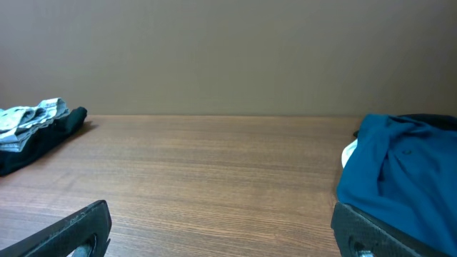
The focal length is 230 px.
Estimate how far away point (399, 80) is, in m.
0.530
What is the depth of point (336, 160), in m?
0.426
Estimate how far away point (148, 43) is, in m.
0.592
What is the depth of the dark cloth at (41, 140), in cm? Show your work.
Physical span: about 5.1 cm
Opposite edges: (36, 131), (48, 151)
Apparent span = sqrt((48 - 36)^2 + (151 - 131)^2) = 23 px
Distance = focal length * physical span / apparent span = 230 * 5.1 / 23 = 51.0 cm
